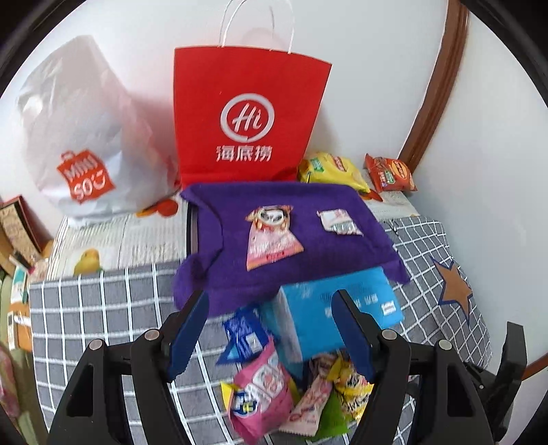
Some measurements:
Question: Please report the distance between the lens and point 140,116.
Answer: Depth: 0.256 m.

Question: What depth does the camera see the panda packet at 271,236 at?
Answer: Depth: 0.296 m.

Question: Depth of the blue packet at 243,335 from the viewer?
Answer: The blue packet at 243,335 sits about 0.224 m away.

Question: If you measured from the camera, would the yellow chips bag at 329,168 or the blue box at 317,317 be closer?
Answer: The nearer one is the blue box.

